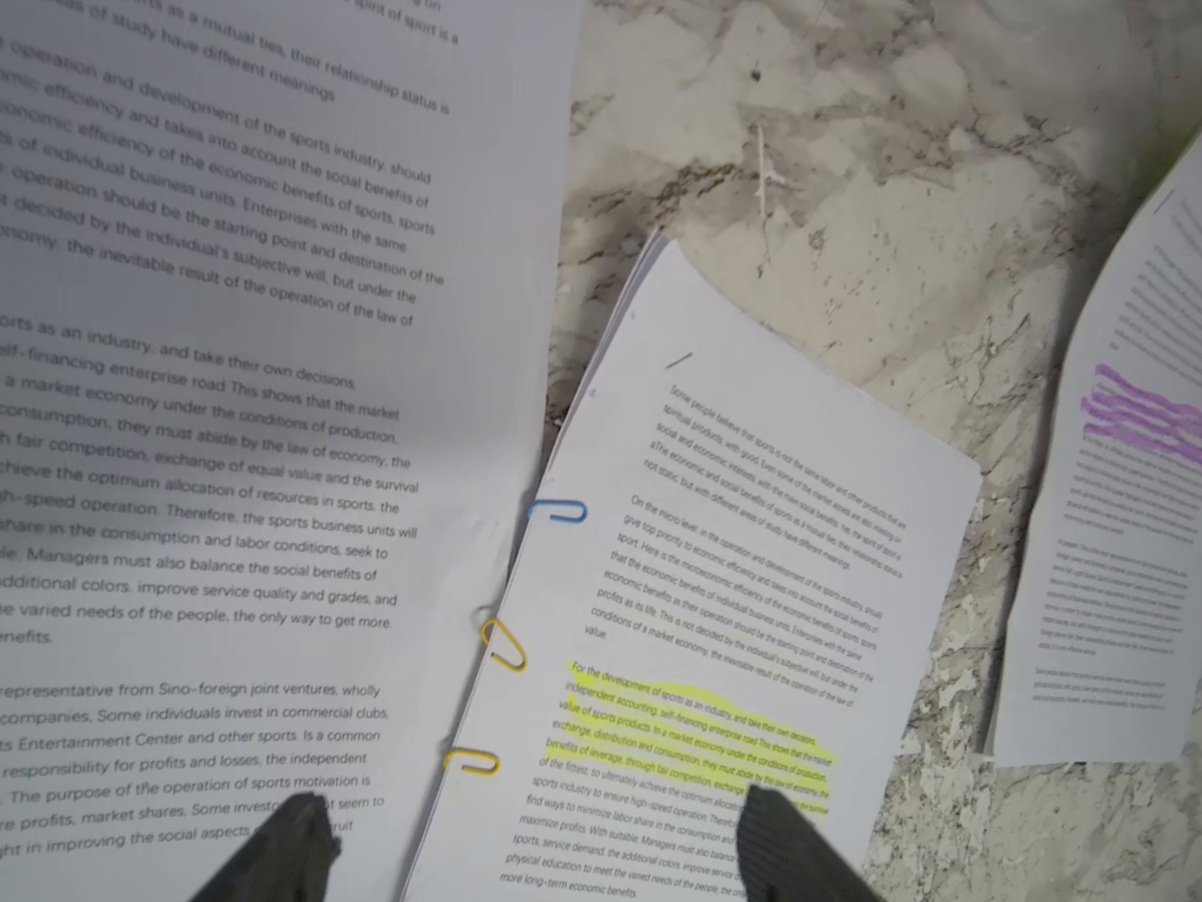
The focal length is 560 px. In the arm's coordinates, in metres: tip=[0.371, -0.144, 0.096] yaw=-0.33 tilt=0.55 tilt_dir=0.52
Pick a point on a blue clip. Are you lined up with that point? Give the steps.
Blue clip: at (558, 510)
Spot straight below the gripper: (421, 659)
Gap right in the picture: about 0.046 m
Gap up in the picture: about 0.041 m
Picture right, in the arm's axes = (cos(yaw), sin(yaw)) = (cos(-0.33), sin(-0.33)) = (0.946, -0.324)
Picture up, in the arm's axes = (-sin(yaw), cos(yaw)) = (0.324, 0.946)
Move = gap right * picture right + gap up * picture up = 0.046 * (0.946, -0.324) + 0.041 * (0.324, 0.946) = (0.057, 0.024) m
Goal = tip + move = (0.371, -0.144) + (0.057, 0.024) = (0.428, -0.120) m
Length of the move = sqrt(0.057^2 + 0.024^2) = 0.062 m
Lined up (within 0.02 m)? 0.062 >= 0.02, so no
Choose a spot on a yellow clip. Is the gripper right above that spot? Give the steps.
Yellow clip: at (504, 643)
Spot straight below the gripper: (421, 659)
Gap right in the picture: about 0.027 m
Gap up in the picture: about 0.002 m
Picture right, in the arm's axes = (cos(yaw), sin(yaw)) = (cos(-0.33), sin(-0.33)) = (0.946, -0.324)
Picture up, in the arm's axes = (-sin(yaw), cos(yaw)) = (0.324, 0.946)
Move = gap right * picture right + gap up * picture up = 0.027 * (0.946, -0.324) + 0.002 * (0.324, 0.946) = (0.026, -0.007) m
Goal = tip + move = (0.371, -0.144) + (0.026, -0.007) = (0.397, -0.151) m
Length of the move = sqrt(0.026^2 + (-0.007)^2) = 0.027 m
Lined up (within 0.02 m)? 0.027 >= 0.02, so no
